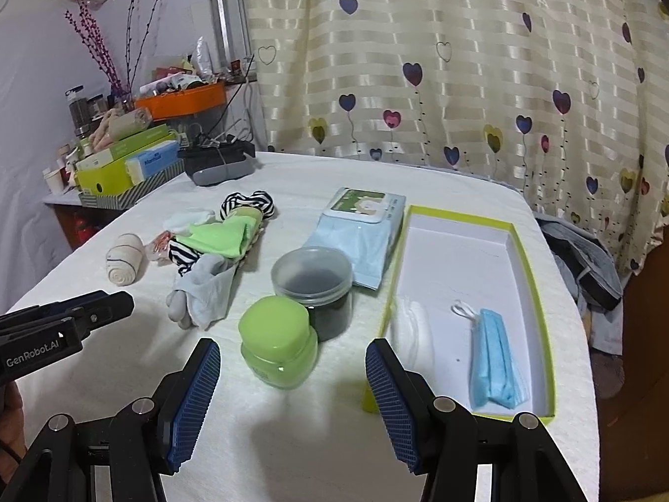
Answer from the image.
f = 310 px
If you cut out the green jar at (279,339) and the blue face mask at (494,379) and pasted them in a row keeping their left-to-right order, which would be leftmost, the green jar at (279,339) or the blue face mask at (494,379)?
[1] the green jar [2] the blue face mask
[1]
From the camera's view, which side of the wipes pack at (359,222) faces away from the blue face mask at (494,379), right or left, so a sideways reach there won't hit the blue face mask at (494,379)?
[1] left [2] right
[1]
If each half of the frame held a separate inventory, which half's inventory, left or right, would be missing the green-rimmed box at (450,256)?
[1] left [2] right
[1]
